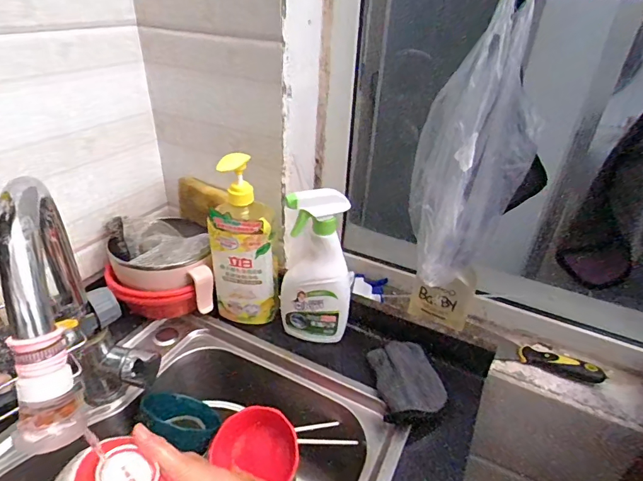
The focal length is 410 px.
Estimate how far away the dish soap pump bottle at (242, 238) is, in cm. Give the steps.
Edges: (233, 152), (250, 324)
Actual size parallel to the image plane: about 25.7 cm
Size in the image = sqrt((250 - 233)^2 + (324 - 152)^2) = 173 px
Distance from the camera = focal length * actual size / size in the image = 410 * 25.7 / 173 = 60.9 cm
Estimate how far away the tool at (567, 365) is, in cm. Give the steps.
Edges: (517, 352), (605, 379)
Actual size parallel to the image plane: about 13.8 cm
Size in the image = sqrt((605 - 517)^2 + (379 - 352)^2) = 92 px
Distance from the camera = focal length * actual size / size in the image = 410 * 13.8 / 92 = 61.5 cm
